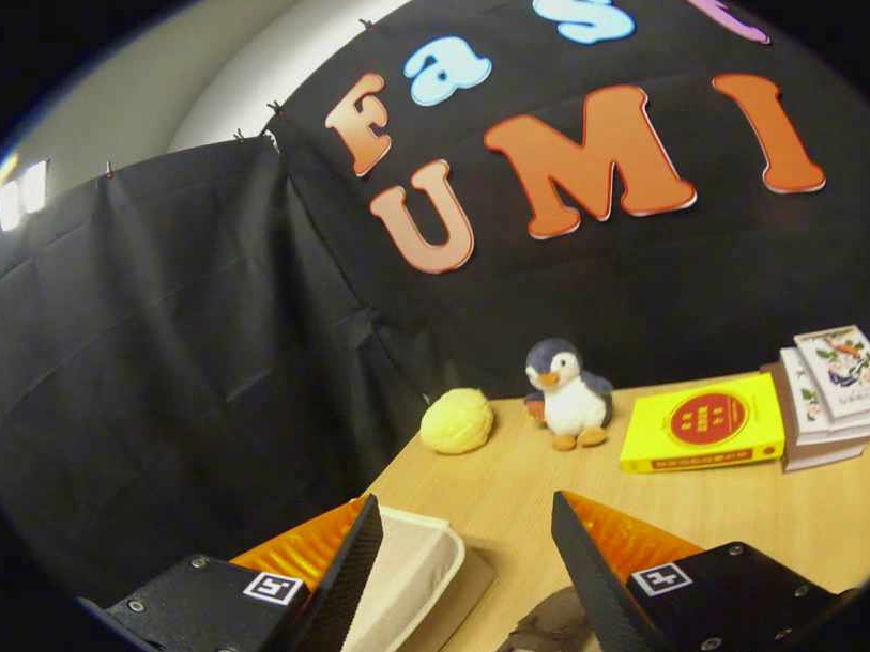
Question: I need the width of the yellow bun at (456, 420).
A: 15 cm
B: 23 cm
Answer: A

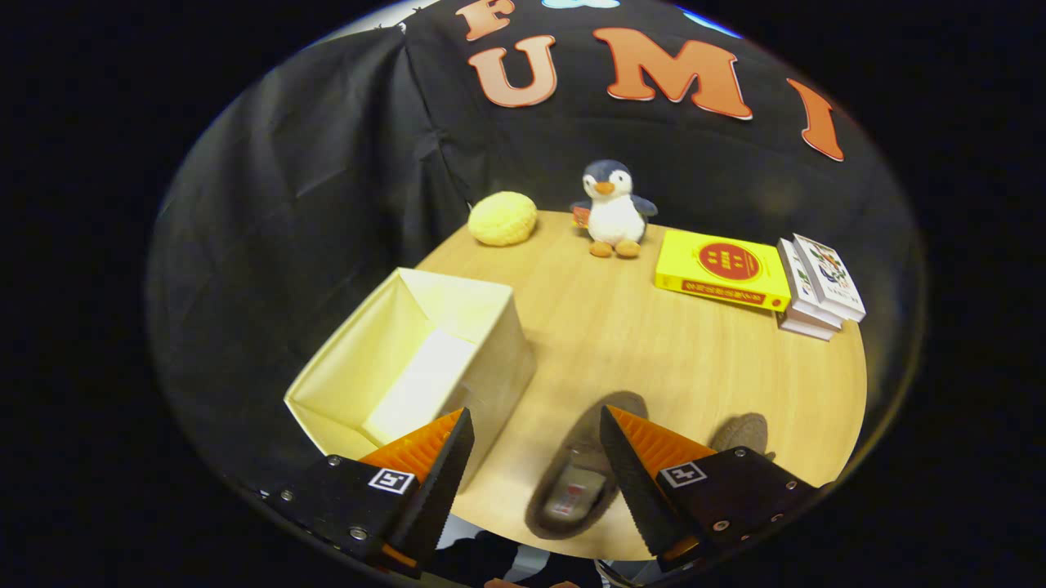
Question: I need the width of the yellow bun-shaped toy at (502, 217).
A: 11 cm
B: 34 cm
C: 16 cm
D: 23 cm
Answer: C

